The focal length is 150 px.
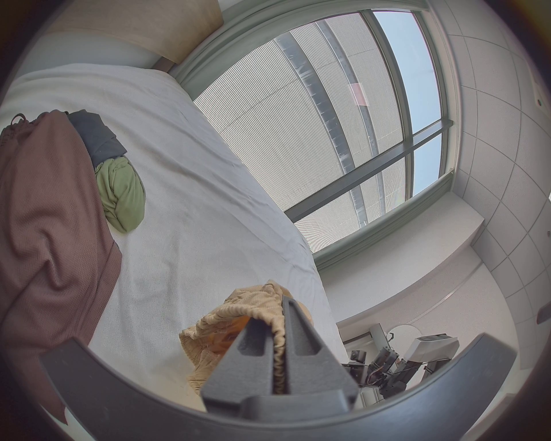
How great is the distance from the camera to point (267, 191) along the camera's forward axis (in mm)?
1444

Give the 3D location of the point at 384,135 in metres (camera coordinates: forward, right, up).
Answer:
(1.204, 1.148, 0.896)

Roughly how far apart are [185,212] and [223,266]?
0.166 meters

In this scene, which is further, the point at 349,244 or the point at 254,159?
the point at 349,244

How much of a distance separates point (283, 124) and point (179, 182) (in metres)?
1.023

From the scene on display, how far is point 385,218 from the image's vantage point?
1662mm

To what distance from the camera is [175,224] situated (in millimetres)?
290

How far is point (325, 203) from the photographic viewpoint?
58.29 inches

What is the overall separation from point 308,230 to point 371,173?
942 millimetres

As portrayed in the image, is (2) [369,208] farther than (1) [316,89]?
Yes

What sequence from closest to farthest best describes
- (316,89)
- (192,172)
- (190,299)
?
(190,299), (192,172), (316,89)

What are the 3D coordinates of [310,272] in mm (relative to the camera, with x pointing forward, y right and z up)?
(1126, 283, -407)

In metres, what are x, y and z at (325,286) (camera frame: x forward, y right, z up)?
(1.989, 0.745, -0.955)

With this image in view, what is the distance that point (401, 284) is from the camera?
4.721ft

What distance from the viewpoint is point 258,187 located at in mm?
1090

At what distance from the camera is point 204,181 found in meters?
0.466

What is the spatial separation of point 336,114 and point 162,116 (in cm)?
126.4

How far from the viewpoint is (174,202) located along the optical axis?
313 millimetres

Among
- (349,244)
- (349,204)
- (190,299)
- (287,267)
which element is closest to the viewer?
(190,299)

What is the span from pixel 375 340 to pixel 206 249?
241.8 cm

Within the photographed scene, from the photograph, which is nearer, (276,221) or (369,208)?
(276,221)

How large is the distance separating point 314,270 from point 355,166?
3.752 ft

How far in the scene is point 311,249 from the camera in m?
1.944
